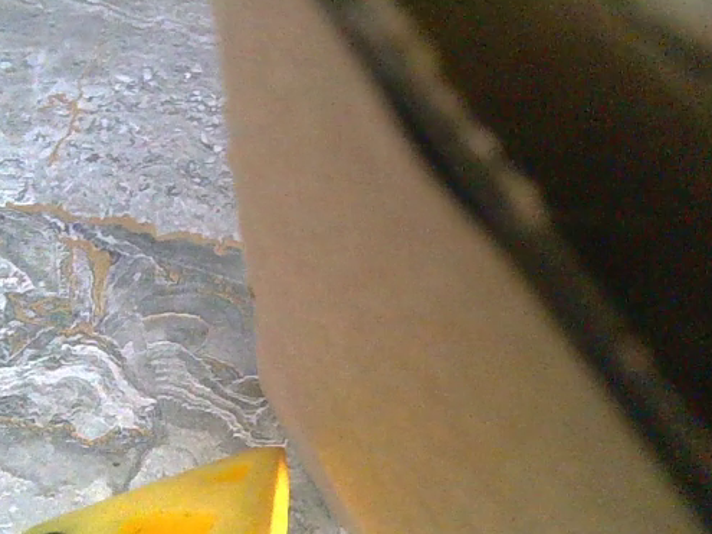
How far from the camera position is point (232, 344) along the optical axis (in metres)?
0.147

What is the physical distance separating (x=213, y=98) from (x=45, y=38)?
48 mm

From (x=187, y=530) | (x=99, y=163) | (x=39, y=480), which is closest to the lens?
(x=187, y=530)

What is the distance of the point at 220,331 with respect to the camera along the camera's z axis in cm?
14.7

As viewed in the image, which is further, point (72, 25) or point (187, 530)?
point (72, 25)

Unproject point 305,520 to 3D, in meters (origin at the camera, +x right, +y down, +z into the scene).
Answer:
(-0.013, 0.063, 0.140)

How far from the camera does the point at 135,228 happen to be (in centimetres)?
14.8

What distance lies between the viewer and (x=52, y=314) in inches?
5.45

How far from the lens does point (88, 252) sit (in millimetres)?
144

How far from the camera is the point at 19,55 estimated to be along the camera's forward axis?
0.152 metres

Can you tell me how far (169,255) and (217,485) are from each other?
3.35 inches

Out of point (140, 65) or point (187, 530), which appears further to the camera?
point (140, 65)

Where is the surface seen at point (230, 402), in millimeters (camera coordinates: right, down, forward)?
(-32, 34, 143)

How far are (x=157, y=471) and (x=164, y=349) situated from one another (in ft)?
0.096

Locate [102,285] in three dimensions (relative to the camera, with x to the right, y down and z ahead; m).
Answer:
(-0.064, 0.005, 0.143)

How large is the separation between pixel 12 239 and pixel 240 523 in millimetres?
111

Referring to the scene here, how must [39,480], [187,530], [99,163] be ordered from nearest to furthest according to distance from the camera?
1. [187,530]
2. [39,480]
3. [99,163]

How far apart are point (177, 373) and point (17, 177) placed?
2.58 inches

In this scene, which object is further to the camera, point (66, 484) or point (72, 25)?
point (72, 25)

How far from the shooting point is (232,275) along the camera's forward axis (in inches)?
5.93

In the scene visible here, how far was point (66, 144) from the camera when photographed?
14.9cm

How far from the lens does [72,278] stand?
142 millimetres

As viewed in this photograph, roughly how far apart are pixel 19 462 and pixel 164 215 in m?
0.068
